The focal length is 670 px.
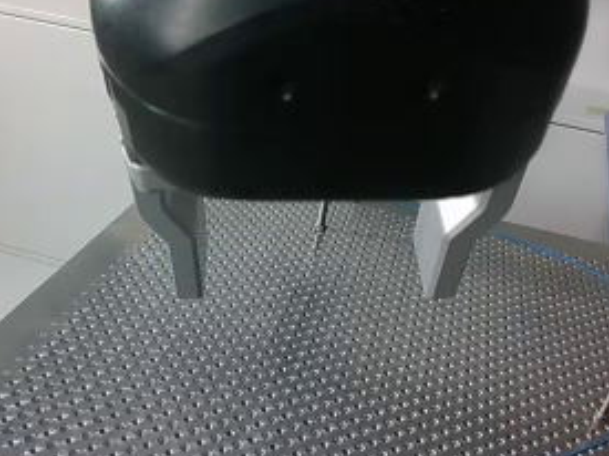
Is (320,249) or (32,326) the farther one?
(320,249)

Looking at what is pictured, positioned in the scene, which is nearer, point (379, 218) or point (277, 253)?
point (277, 253)

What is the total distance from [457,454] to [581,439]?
131 mm

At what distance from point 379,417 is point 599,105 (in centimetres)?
109.4

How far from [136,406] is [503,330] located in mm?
425

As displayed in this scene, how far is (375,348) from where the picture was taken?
71.1 cm

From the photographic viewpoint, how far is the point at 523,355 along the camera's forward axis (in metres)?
0.744

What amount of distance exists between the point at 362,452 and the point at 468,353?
0.676 feet

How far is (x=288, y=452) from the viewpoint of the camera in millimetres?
565

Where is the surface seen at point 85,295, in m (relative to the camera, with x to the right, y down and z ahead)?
(-0.237, 0.073, 0.712)

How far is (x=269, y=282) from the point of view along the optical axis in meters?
0.793

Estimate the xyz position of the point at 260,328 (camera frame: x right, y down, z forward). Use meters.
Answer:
(-0.047, 0.107, 0.710)

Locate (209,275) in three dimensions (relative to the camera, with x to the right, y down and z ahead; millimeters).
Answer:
(-112, 56, 781)

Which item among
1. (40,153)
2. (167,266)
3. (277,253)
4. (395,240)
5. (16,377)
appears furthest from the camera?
(40,153)

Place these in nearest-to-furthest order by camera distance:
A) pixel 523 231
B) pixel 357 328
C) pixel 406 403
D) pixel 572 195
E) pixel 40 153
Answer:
pixel 406 403, pixel 357 328, pixel 523 231, pixel 572 195, pixel 40 153

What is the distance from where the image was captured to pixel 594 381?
721 mm

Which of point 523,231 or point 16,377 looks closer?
point 16,377

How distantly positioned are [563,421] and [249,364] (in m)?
0.308

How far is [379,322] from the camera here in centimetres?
75.6

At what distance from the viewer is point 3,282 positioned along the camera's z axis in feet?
5.982

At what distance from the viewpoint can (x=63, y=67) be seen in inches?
63.14

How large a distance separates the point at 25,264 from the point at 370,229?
51.97 inches

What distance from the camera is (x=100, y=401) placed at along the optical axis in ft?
1.904
